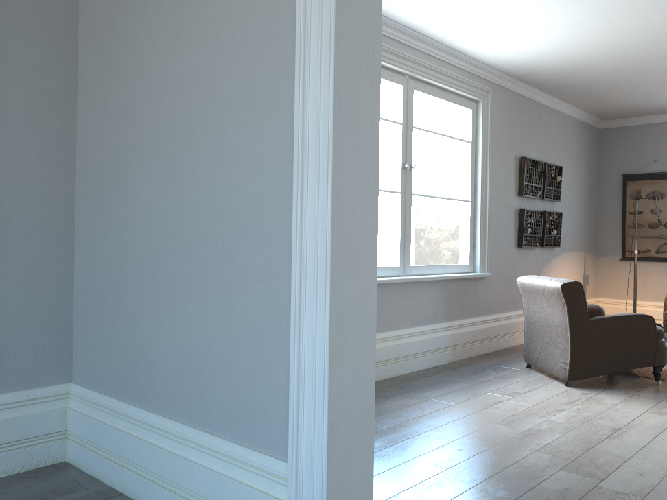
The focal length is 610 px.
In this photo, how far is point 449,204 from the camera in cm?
2569

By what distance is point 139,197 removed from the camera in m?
2.51

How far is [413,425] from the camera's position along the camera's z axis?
3.52m

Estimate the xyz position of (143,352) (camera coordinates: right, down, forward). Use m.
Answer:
(-0.78, 0.42, 2.49)

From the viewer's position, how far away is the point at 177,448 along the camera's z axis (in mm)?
2278

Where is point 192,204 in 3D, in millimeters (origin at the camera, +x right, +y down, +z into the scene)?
(-526, -169, 2266)

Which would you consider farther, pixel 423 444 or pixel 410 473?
pixel 423 444

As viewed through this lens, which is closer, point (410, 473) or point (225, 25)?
point (225, 25)

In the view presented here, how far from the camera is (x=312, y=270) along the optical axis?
1821mm

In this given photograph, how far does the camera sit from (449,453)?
3.07 meters

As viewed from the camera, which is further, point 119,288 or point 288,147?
point 119,288

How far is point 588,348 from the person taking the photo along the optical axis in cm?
453

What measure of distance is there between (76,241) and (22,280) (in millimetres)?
297

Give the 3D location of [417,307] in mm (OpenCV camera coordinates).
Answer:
(700, 480, 5078)

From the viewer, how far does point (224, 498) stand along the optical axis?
206 cm

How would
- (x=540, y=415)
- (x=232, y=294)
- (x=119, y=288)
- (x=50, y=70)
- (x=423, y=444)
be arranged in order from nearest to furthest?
(x=232, y=294) < (x=119, y=288) < (x=50, y=70) < (x=423, y=444) < (x=540, y=415)

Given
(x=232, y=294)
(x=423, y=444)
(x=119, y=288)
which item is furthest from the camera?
(x=423, y=444)

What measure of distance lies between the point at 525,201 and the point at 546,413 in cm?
325

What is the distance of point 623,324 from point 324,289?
3.55m

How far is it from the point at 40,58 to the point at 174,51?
838 mm

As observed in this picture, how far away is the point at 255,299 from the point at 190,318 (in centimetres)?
38

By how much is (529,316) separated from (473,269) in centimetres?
86

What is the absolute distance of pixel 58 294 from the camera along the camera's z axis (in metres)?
2.85
